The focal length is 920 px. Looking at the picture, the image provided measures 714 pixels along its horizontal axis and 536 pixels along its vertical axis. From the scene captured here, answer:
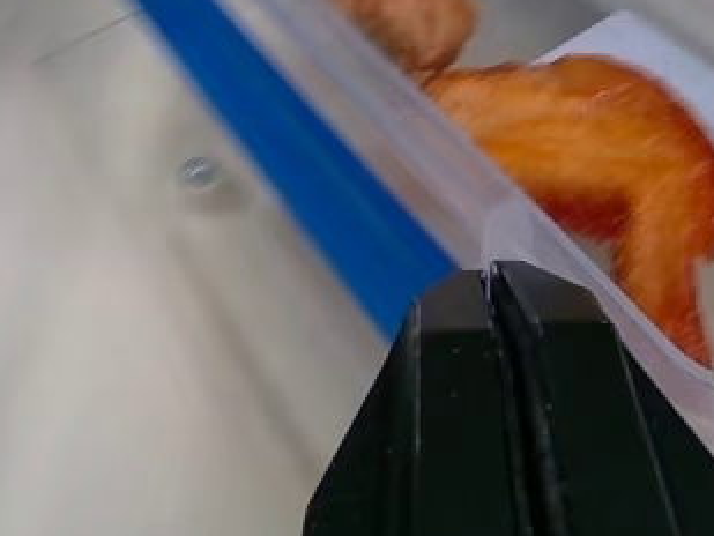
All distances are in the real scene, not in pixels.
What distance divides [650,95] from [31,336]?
0.168 metres

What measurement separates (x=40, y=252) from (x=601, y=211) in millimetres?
162

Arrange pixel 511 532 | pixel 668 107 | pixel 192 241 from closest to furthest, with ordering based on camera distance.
1. pixel 511 532
2. pixel 668 107
3. pixel 192 241

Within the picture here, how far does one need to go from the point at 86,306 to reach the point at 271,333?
54mm

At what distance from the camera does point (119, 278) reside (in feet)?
0.827

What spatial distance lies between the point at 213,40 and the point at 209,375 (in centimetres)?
8.0

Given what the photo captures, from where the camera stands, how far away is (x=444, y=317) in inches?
3.03

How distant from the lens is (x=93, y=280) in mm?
254

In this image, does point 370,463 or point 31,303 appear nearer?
point 370,463

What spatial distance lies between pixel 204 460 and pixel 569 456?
16.6 cm

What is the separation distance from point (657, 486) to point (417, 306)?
0.089 ft

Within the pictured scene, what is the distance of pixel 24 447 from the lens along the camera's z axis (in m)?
0.230

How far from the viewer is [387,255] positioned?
153 millimetres

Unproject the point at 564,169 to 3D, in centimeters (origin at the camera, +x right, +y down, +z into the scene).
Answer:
(4.1, -2.0, 17.8)

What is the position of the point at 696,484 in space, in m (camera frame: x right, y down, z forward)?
(0.024, 0.015, 0.063)

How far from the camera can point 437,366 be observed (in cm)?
7.1

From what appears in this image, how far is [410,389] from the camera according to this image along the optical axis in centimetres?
7.0

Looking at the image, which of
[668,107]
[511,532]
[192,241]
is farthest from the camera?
[192,241]

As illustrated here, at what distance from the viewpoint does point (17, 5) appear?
332 mm

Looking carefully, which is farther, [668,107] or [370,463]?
[668,107]

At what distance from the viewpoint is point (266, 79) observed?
0.643ft

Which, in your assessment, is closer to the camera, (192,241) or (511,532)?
(511,532)

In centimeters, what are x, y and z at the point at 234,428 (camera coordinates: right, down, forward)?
(-2.8, 3.7, 21.9)
